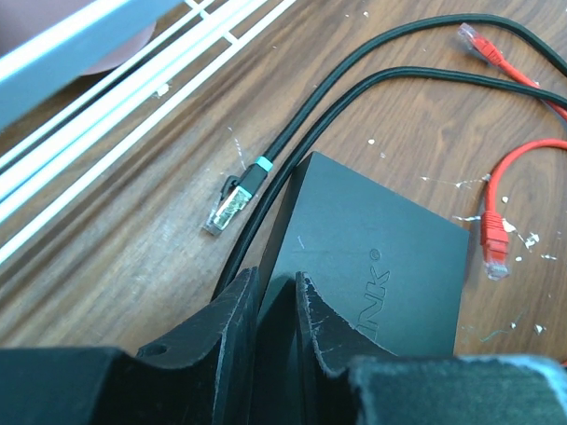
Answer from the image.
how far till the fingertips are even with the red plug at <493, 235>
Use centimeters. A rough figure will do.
About 6 centimeters along the axis.
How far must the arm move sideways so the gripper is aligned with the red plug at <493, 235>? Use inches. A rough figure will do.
That's 5 inches to the right.
